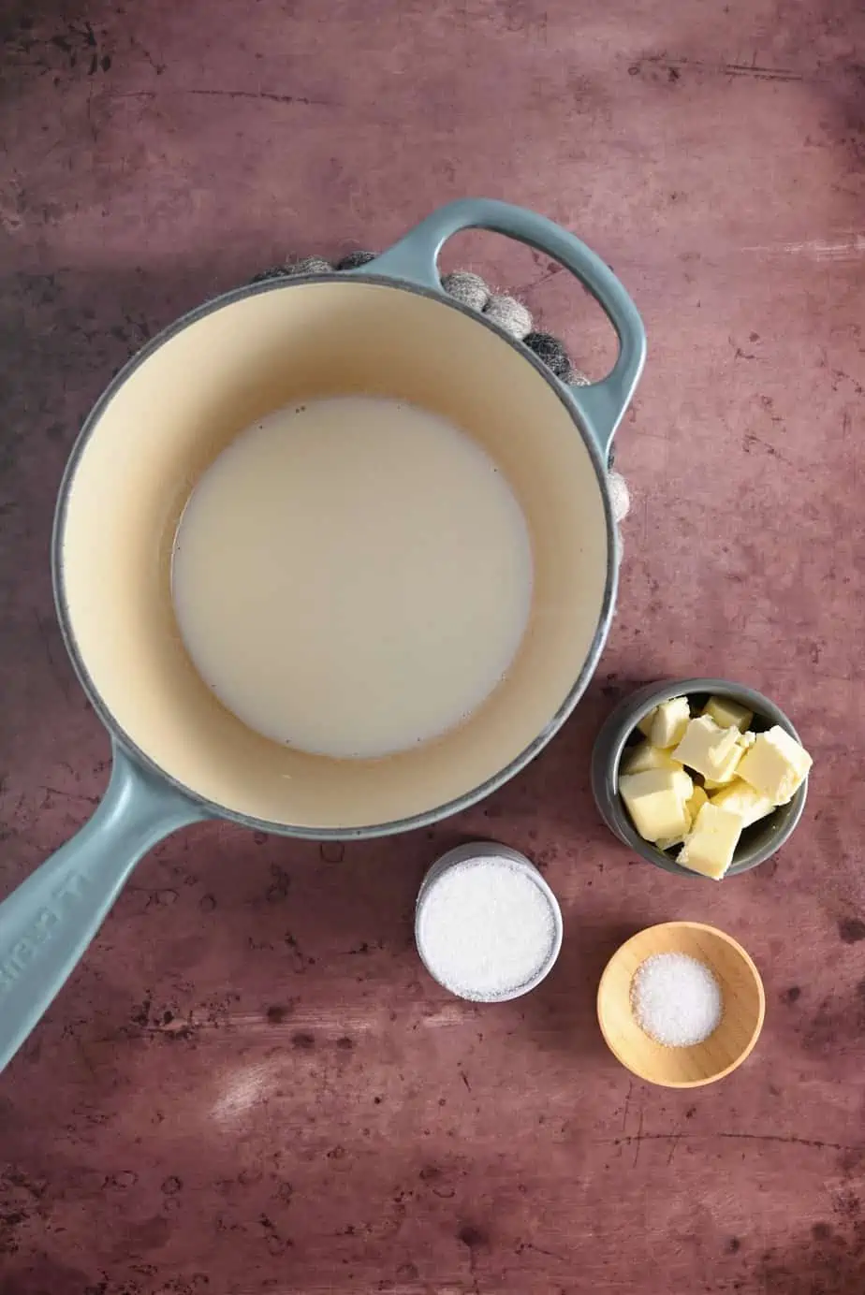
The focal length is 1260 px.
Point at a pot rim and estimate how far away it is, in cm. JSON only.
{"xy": [284, 826], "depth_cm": 40.0}
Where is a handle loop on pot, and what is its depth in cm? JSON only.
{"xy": [570, 255], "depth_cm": 42.0}
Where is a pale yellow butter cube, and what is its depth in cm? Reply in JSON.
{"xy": [711, 842], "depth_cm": 47.5}
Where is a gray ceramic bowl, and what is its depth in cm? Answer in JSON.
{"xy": [631, 734], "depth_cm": 50.3}
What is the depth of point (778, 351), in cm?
52.5
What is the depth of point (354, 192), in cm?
51.0
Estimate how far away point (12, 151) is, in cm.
50.7
